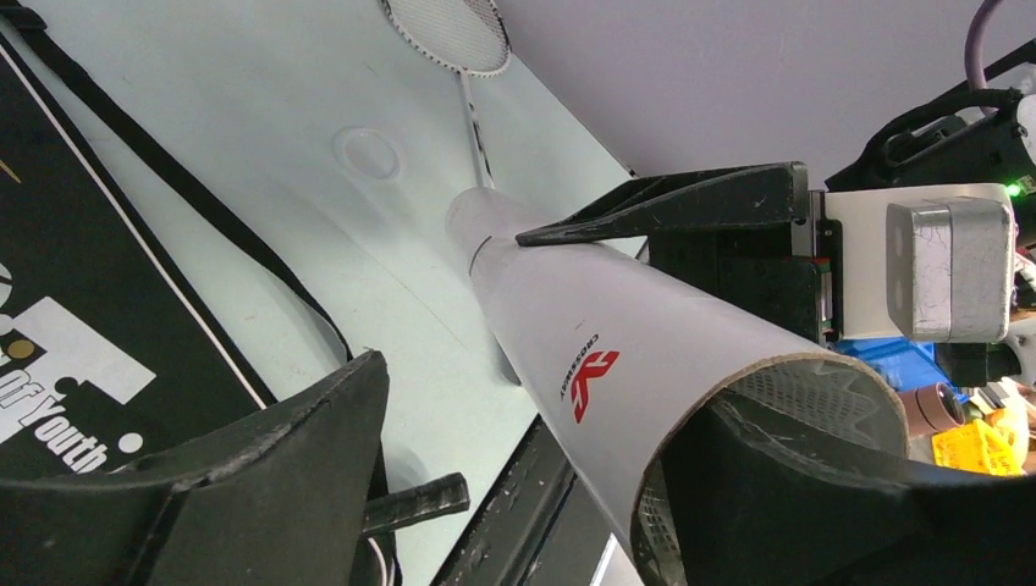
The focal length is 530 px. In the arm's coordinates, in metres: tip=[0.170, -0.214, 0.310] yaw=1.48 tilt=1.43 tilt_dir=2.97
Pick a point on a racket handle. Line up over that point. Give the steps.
Racket handle: pixel (436, 499)
Spot straight below the gripper: (302, 501)
Offset right in the image ≈ 0.088 m
Offset up in the image ≈ 0.004 m
Image right, in the arm's axes = (cos(yaw), sin(yaw)) = (cos(1.48), sin(1.48)) = (0.091, 0.996)
Image up, in the arm's axes = (-sin(yaw), cos(yaw)) = (-0.996, 0.091)
Move = offset right * image right + offset up * image up = 0.088 * (0.091, 0.996) + 0.004 * (-0.996, 0.091) = (0.004, 0.088) m
Target = tip + move = (0.170, -0.214) + (0.004, 0.088) = (0.174, -0.126) m
Length of the move = sqrt(0.004^2 + 0.088^2) = 0.088 m
Lined up already (within 0.02 m)? 0.088 >= 0.02, so no
